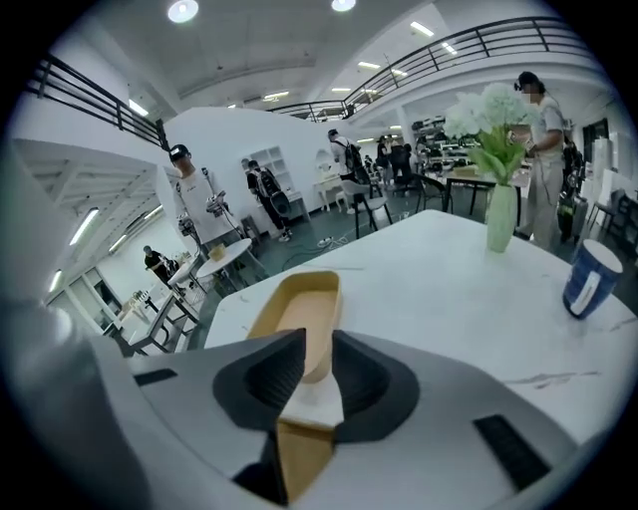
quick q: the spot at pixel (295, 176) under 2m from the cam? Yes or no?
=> No
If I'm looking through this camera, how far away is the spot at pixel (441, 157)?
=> Roughly 2.81m
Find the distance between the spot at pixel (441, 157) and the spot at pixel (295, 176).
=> Roughly 3.74m
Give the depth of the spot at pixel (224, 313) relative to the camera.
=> Roughly 0.30m
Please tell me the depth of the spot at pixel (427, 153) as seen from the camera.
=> Roughly 3.07m
